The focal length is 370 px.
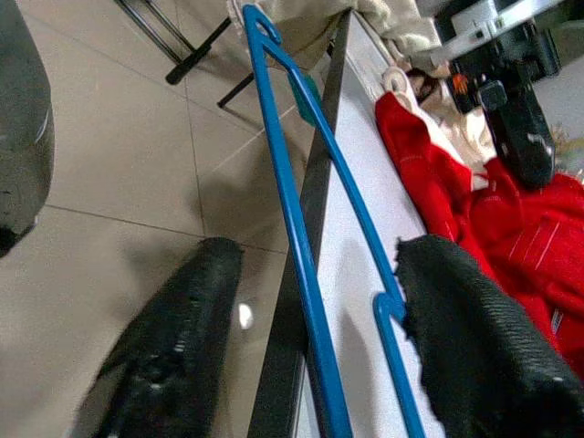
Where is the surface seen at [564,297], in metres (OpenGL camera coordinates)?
(0.160, -0.049, -0.212)

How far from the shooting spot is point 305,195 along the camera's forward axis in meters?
0.180

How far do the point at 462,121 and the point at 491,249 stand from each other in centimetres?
21.9

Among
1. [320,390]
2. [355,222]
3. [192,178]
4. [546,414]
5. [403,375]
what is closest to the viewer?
[546,414]

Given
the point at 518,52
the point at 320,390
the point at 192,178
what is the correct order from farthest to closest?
the point at 192,178 > the point at 518,52 > the point at 320,390

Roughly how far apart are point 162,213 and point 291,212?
2.946 feet

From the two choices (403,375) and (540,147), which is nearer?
(403,375)

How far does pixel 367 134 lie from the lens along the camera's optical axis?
0.249 m

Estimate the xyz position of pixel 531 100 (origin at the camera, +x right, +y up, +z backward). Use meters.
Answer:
(0.155, 0.072, -0.234)

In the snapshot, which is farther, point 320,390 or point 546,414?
point 320,390

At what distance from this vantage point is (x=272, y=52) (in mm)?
174

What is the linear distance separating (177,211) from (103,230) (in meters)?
0.208

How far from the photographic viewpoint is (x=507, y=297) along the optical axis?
6.8 centimetres

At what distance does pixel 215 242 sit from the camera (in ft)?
0.317

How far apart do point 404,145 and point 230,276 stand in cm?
21.5

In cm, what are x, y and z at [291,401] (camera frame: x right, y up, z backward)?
(0.0, -4.9, -9.4)

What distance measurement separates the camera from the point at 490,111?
0.241m

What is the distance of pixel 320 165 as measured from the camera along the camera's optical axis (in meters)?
0.189

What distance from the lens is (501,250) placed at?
0.781 feet

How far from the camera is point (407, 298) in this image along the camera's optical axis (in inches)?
3.81

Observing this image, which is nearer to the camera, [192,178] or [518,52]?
[518,52]

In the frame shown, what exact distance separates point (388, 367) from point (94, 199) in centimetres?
86.6

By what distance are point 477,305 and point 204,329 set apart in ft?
0.167
